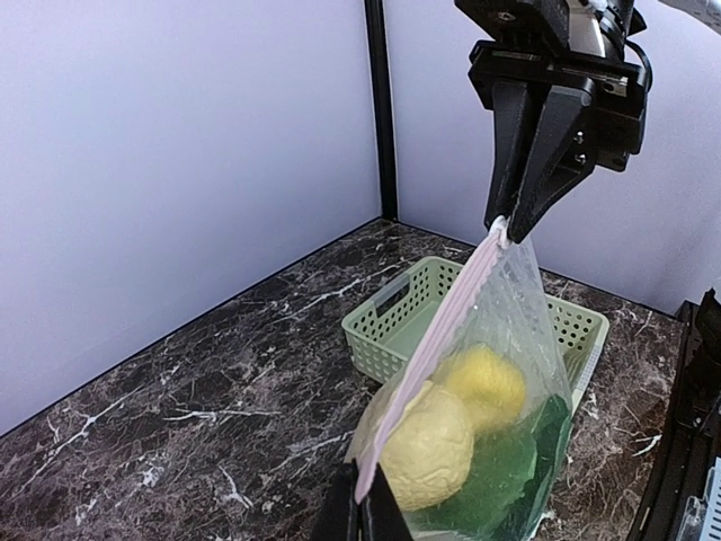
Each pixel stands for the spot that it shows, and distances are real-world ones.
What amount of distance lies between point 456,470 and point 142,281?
58.7cm

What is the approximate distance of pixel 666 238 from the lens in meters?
0.534

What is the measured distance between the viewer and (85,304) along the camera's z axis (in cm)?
52.1

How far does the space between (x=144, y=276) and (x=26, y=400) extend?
31.5 cm

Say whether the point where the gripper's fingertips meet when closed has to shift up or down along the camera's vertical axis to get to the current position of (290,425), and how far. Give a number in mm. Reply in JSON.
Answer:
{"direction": "down", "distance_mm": 135}

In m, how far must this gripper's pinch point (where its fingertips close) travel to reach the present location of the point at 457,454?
0.103

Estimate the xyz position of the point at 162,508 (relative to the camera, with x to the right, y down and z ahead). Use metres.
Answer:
(-0.215, 0.270, 0.348)

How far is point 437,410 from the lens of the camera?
0.182 m

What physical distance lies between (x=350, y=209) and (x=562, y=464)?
27.41 inches

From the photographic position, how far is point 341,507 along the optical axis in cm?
6.9

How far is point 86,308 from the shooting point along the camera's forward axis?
0.523m

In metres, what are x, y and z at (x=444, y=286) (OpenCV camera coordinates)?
(0.150, 0.024, 0.611)

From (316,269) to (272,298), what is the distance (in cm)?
11.4

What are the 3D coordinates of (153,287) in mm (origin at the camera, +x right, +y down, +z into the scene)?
(-339, 27, 606)

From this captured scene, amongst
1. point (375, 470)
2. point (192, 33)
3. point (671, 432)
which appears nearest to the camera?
point (375, 470)

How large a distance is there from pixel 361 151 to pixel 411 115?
0.145m

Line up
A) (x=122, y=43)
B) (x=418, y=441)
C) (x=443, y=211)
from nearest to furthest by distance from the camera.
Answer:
(x=418, y=441) → (x=122, y=43) → (x=443, y=211)

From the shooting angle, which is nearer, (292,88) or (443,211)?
(292,88)

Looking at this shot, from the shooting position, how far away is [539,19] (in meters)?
0.115

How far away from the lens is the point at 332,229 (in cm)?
87.4

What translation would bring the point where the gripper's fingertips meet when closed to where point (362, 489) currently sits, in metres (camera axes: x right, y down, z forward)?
(0.000, -0.008, -0.019)

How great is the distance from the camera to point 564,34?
13.5 cm

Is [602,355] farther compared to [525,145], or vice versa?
[602,355]

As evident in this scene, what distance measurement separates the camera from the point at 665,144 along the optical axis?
47.5cm

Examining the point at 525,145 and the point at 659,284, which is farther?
the point at 659,284

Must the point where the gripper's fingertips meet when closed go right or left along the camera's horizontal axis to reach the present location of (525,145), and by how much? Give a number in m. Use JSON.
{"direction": "right", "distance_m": 0.087}
